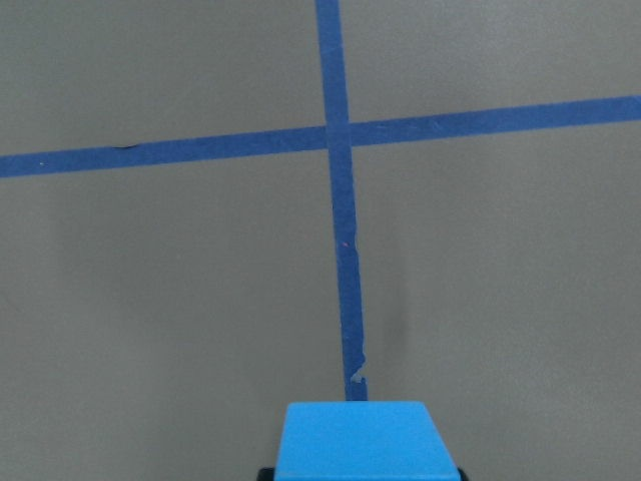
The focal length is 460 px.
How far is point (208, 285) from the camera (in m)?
0.209
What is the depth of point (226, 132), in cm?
20.4
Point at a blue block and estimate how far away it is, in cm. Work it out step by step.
Pixel: (368, 440)
Edge pixels: (281, 441), (442, 441)
Span in the image = 442 - 281 = 161 px
Actual span: about 4.7 cm
Distance from the camera = focal length * actual span / span in the image = 460 * 4.7 / 161 = 13.4 cm
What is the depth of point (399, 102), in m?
0.197
